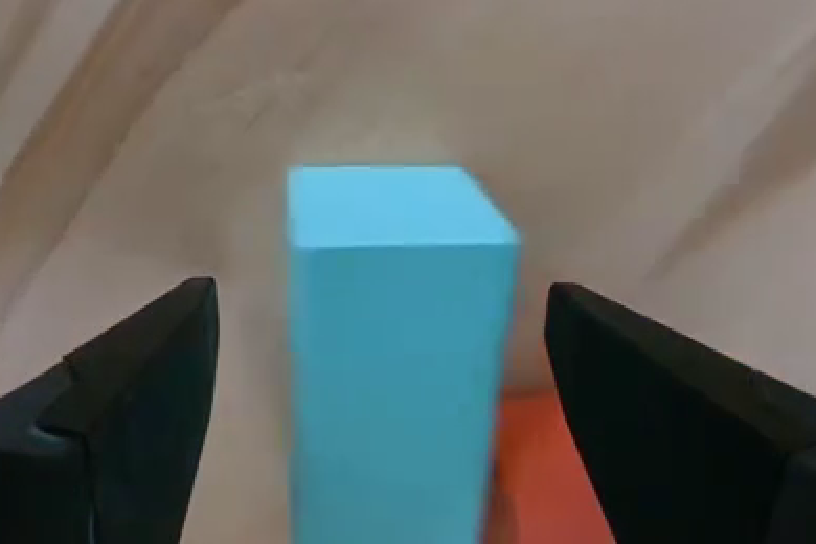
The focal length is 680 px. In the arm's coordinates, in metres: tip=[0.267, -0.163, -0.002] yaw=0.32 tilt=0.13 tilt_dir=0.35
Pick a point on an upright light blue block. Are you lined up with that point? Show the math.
Upright light blue block: at (398, 348)
Where the gripper would land: (404, 317)
Offset right in the picture ≈ -0.005 m
Offset up in the picture ≈ 0.007 m (as if seen from straight overhead; perspective puts the point's pixel below the landing spot)
Picture right, in the arm's axes = (cos(yaw), sin(yaw)) = (cos(0.32), sin(0.32)) = (0.949, 0.315)
Picture up, in the arm's axes = (-sin(yaw), cos(yaw)) = (-0.315, 0.949)
Move = offset right × picture right + offset up × picture up = -0.005 × (0.949, 0.315) + 0.007 × (-0.315, 0.949) = (-0.007, 0.005) m
Goal = tip + move = (0.267, -0.163) + (-0.007, 0.005) = (0.260, -0.158) m
Distance to move = √((-0.007)² + 0.005²) = 0.009 m
Lined up (within 0.02 m)? 0.009 < 0.02, so yes
